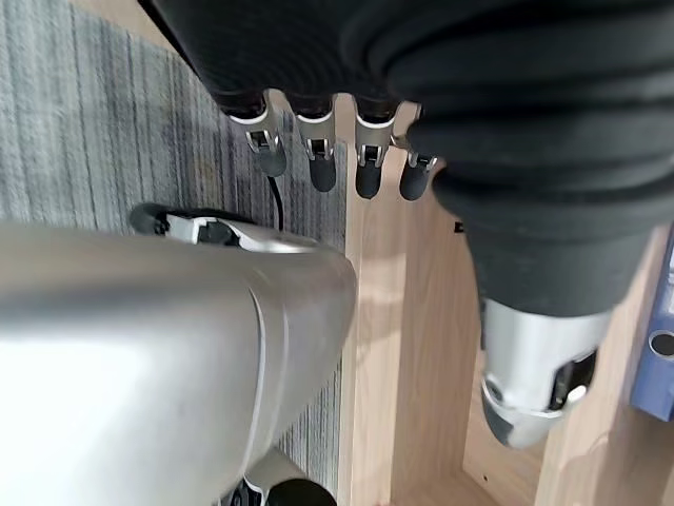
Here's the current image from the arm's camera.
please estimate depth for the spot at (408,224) ~63.0 cm
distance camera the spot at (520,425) ~8.3 cm
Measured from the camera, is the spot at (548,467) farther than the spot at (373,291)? No
